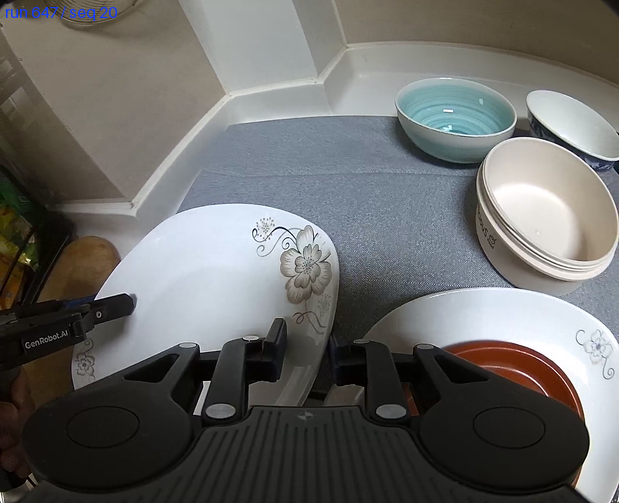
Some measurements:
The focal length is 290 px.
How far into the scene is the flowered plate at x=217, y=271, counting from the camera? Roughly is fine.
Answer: 20 centimeters.
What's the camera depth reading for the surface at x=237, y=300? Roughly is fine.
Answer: 19 centimeters.
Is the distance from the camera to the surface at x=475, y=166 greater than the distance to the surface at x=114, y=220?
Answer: No.
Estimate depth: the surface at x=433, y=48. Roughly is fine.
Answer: 32 centimeters.
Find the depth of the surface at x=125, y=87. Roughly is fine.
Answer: 22 centimeters.
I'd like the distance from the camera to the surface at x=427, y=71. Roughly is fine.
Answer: 36 centimeters.
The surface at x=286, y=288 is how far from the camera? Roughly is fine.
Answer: 17 centimeters.
